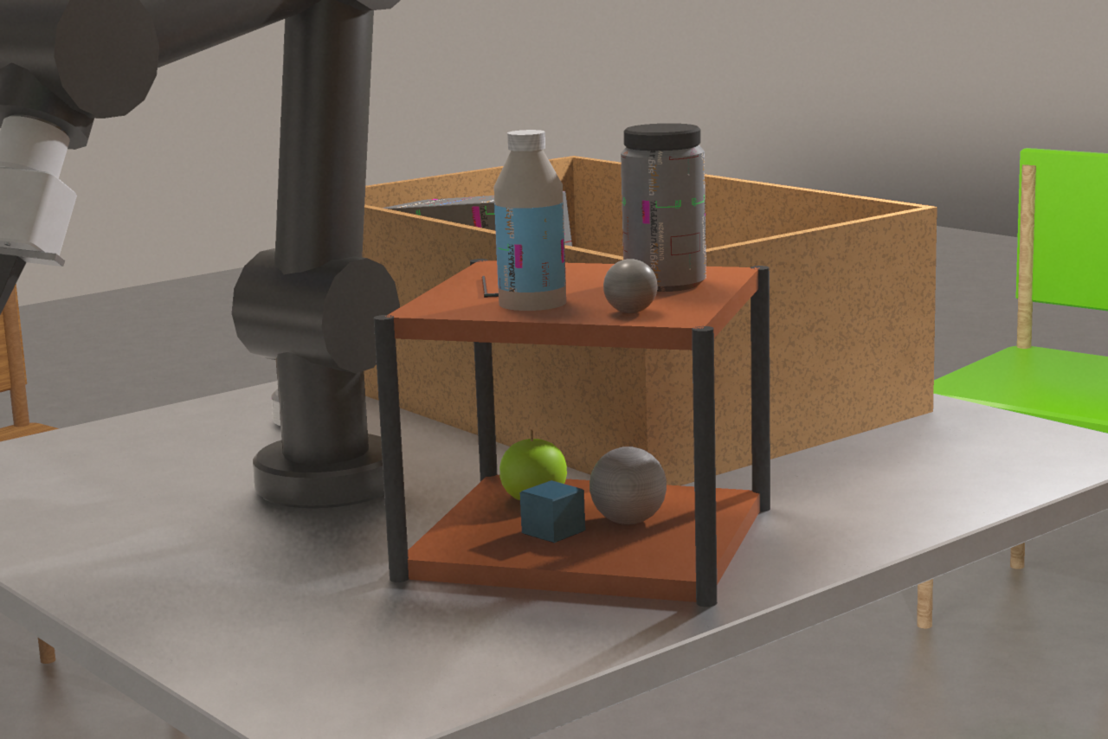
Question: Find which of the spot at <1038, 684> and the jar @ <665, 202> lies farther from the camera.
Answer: The spot at <1038, 684>.

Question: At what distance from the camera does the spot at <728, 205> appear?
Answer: 7.0 feet.

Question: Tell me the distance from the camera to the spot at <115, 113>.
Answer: 4.8 feet.

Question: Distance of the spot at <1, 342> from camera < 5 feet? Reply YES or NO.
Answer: NO.

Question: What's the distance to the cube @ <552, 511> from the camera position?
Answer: 5.0 feet.

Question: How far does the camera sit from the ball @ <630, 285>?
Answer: 4.7 feet.

